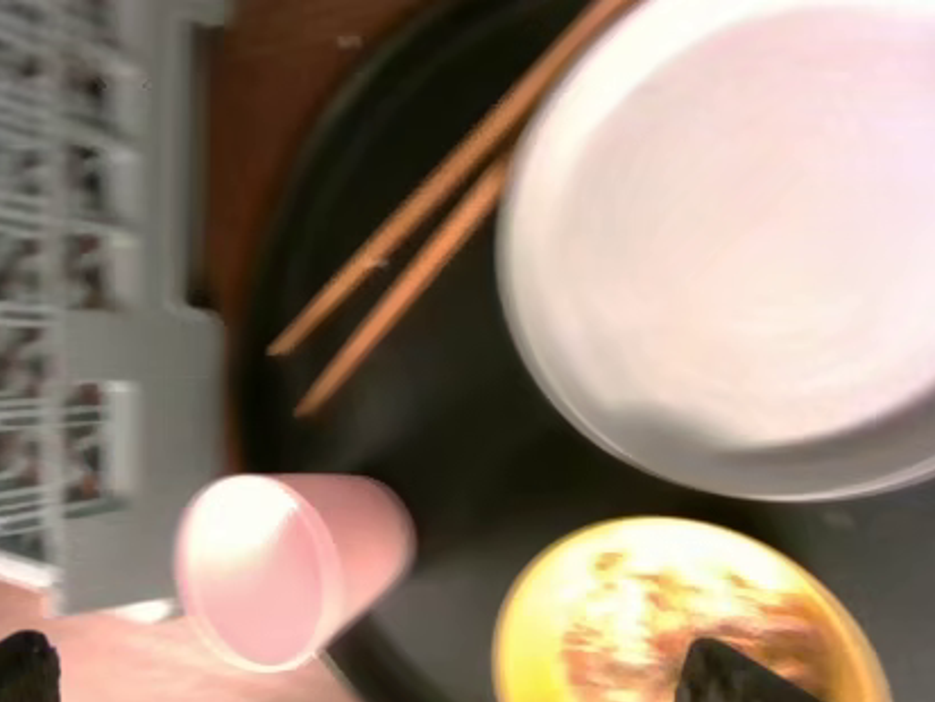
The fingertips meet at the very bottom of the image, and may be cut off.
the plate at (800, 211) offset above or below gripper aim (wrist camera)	up: 2.6 cm
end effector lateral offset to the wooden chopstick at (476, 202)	right: 4.8 cm
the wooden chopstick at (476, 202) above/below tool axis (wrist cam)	up: 1.8 cm
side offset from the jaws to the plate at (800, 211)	right: 15.5 cm
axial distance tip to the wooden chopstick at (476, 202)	25.7 cm
